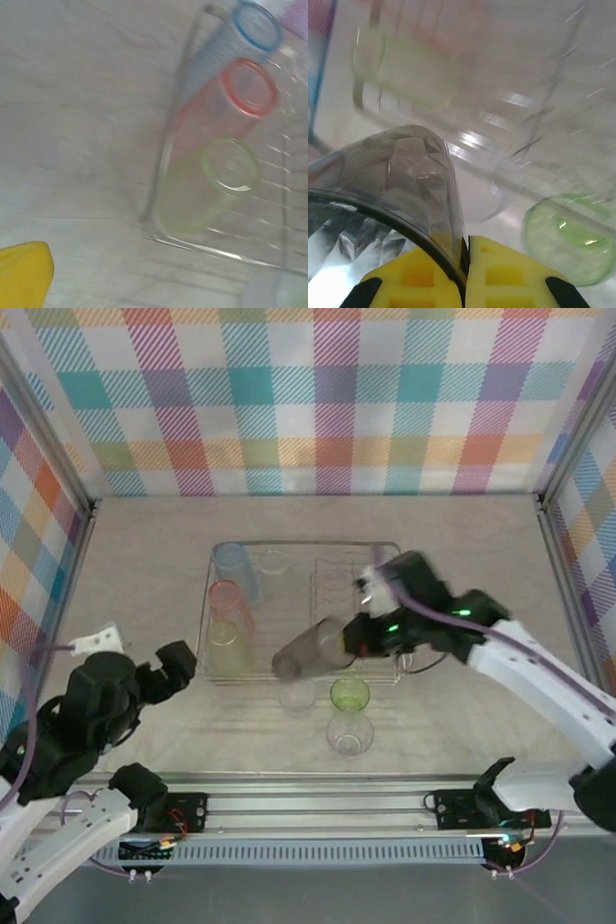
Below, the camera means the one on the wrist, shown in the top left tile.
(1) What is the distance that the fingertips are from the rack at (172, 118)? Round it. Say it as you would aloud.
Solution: Thirty-three centimetres
